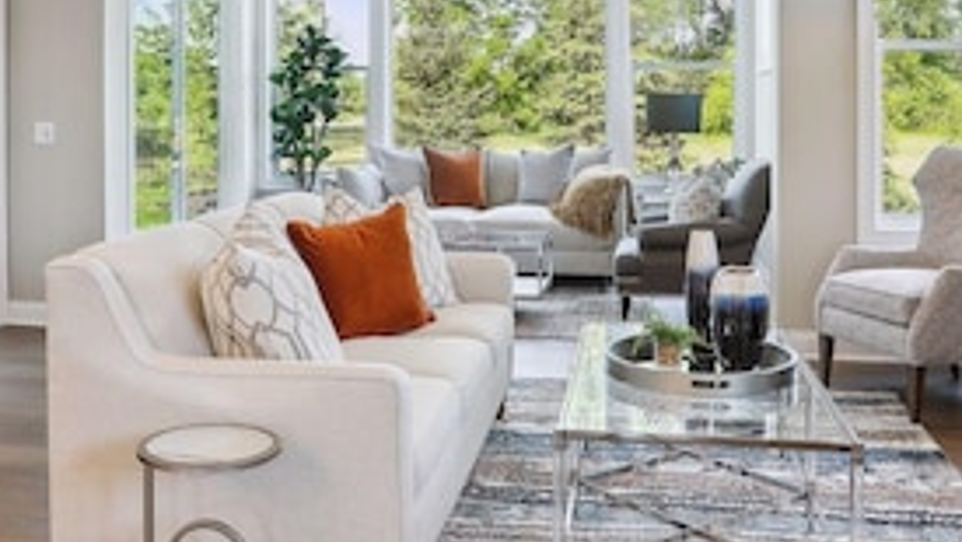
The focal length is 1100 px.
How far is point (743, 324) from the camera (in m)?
2.928
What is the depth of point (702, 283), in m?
3.180
